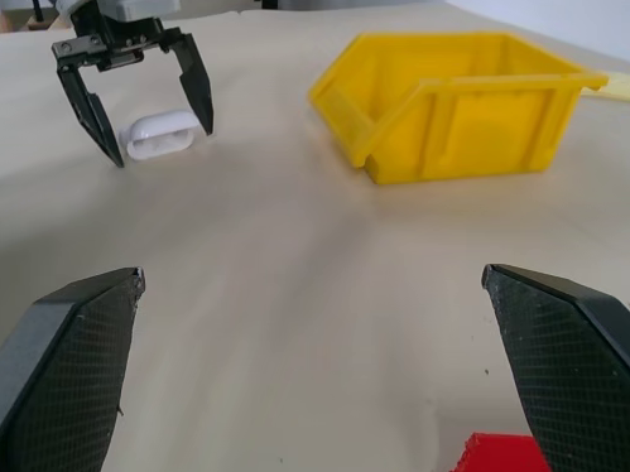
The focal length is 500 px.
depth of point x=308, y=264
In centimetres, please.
29.4
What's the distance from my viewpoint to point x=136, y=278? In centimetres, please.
9.9
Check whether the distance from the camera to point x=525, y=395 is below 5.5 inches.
Yes
